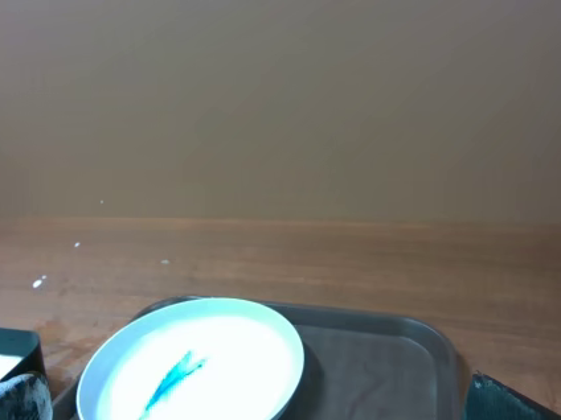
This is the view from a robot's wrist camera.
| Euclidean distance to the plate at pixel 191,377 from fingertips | 29 cm |
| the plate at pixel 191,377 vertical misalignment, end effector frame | 19 cm down |
